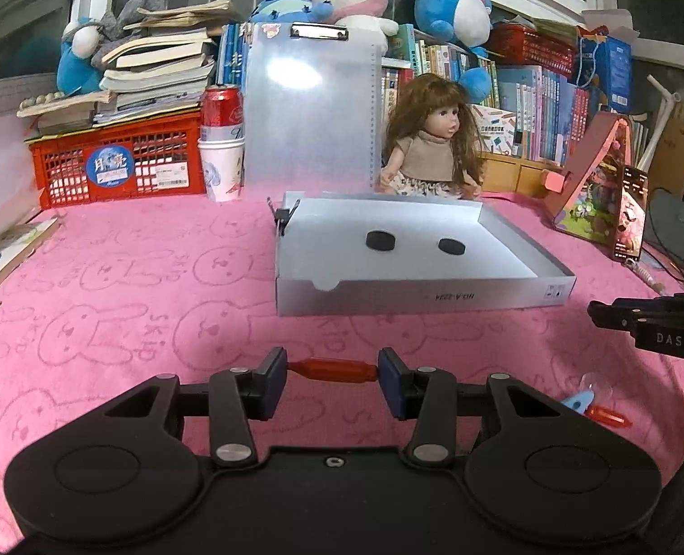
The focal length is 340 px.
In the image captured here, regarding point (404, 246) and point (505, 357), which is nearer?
point (505, 357)

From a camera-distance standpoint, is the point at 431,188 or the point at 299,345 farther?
the point at 431,188

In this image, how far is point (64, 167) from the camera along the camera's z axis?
448 mm

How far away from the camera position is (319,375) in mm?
133

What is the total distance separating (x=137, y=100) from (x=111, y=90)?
5.2 cm

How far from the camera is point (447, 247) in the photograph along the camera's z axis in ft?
1.267

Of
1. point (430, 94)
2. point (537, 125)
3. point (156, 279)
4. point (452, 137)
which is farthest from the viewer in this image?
point (537, 125)

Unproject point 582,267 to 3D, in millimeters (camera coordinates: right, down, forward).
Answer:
(350, -14, 398)

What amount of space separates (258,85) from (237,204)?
201 mm

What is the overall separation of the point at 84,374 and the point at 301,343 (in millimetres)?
166

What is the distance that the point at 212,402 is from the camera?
0.078 m

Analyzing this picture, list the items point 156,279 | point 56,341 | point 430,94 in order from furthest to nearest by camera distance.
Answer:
point 430,94 > point 156,279 > point 56,341

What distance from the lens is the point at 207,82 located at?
0.442 m

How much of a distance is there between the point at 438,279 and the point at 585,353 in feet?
0.531

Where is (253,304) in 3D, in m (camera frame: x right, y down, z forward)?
(-0.074, 0.022, 0.274)

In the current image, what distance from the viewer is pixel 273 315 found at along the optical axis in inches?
10.38

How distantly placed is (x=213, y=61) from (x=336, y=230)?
349 millimetres

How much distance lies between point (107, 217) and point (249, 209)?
9.18 inches

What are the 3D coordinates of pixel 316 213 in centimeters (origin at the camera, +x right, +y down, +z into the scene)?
(-3.4, -8.7, 44.9)

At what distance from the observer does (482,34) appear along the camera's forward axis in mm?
550

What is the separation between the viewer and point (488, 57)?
61.9cm

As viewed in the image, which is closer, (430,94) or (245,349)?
(245,349)

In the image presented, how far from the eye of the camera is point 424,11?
1.687 ft
